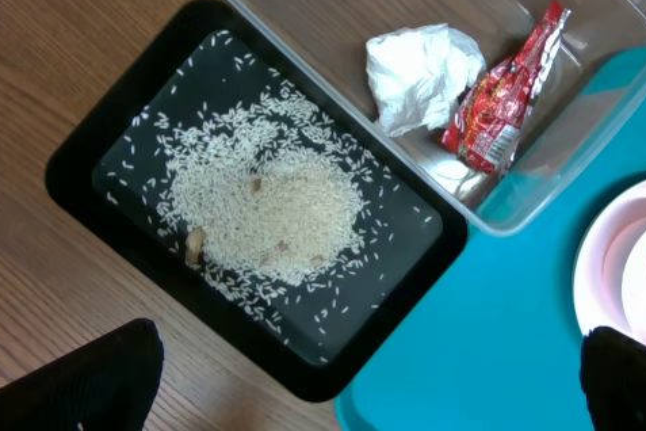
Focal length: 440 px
Is the black tray located at (x=88, y=157) to the right of the red wrapper or to the left of it, in the image? -> Left.
Is the width of the white tissue smaller than 0.2 meters? -> Yep.
What 3D move in camera directions (left/right, up/down, forward/back) takes the white tissue located at (x=424, y=60) to the position of the red wrapper located at (x=482, y=133)? -> Right 0.045 meters, then down 0.049 meters, then forward 0.018 meters.
With respect to the picture, does the white tissue head down or up to reach the black tray located at (x=88, y=157)? -> Down.
